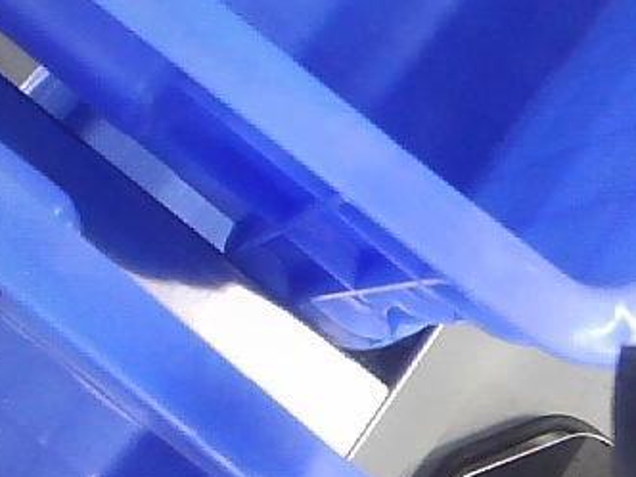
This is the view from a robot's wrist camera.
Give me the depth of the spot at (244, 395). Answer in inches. Maybe 6.3 inches.
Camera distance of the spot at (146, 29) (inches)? 6.3 inches, roughly.
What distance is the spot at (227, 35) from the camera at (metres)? Roughly 0.164 metres from the viewpoint.
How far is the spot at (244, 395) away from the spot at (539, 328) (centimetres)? They're about 5.4 centimetres apart.
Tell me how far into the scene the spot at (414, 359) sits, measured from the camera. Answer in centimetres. 33.2 centimetres or so.
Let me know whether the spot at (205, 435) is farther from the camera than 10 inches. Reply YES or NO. NO.
